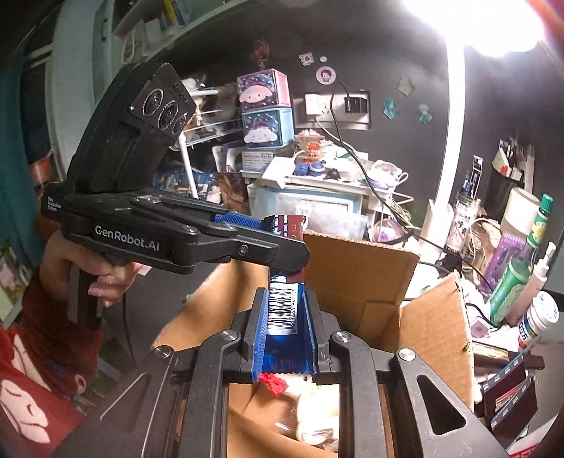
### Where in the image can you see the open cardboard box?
(360, 278)

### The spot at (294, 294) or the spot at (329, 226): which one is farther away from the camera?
spot at (329, 226)

